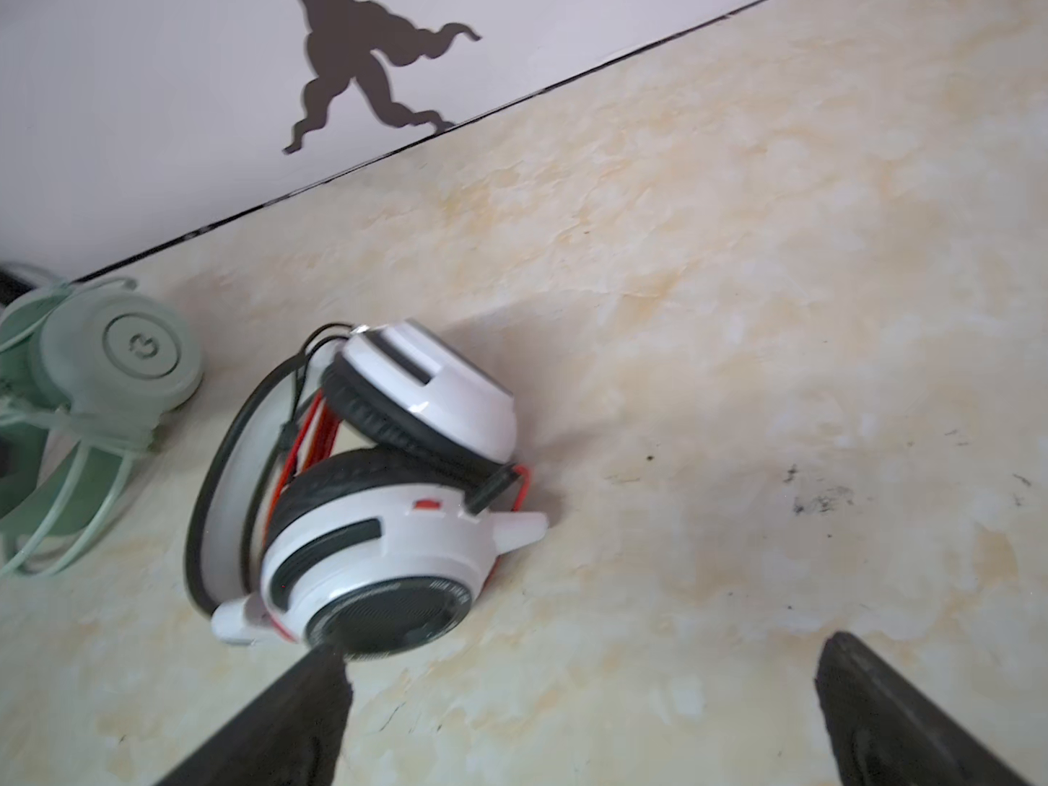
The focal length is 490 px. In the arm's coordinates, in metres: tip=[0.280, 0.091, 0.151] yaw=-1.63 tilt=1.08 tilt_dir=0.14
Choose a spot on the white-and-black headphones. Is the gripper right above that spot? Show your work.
White-and-black headphones: at (374, 556)
Where the gripper would land: (693, 694)
Error right in the image ≈ -0.102 m
Error up in the image ≈ 0.041 m
Image right, in the arm's axes = (cos(yaw), sin(yaw)) = (cos(-1.63), sin(-1.63)) = (-0.059, -0.998)
Image up, in the arm's axes = (-sin(yaw), cos(yaw)) = (0.998, -0.059)
Move = error right × image right + error up × image up = -0.102 × (-0.059, -0.998) + 0.041 × (0.998, -0.059) = (0.047, 0.099) m
Target = tip + move = (0.280, 0.091) + (0.047, 0.099) = (0.327, 0.190) m
Distance to move = √(0.047² + 0.099²) = 0.110 m
Lined up (within 0.02 m)? 0.110 ≥ 0.02, so no
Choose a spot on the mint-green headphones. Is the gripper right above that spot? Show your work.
Mint-green headphones: at (94, 357)
Where the gripper would land: (693, 694)
Error right in the image ≈ -0.396 m
Error up in the image ≈ 0.203 m
Image right, in the arm's axes = (cos(yaw), sin(yaw)) = (cos(-1.63), sin(-1.63)) = (-0.059, -0.998)
Image up, in the arm's axes = (-sin(yaw), cos(yaw)) = (0.998, -0.059)
Move = error right × image right + error up × image up = -0.396 × (-0.059, -0.998) + 0.203 × (0.998, -0.059) = (0.226, 0.383) m
Target = tip + move = (0.280, 0.091) + (0.226, 0.383) = (0.506, 0.474) m
Distance to move = √(0.226² + 0.383²) = 0.445 m
Lined up (within 0.02 m)? 0.445 ≥ 0.02, so no
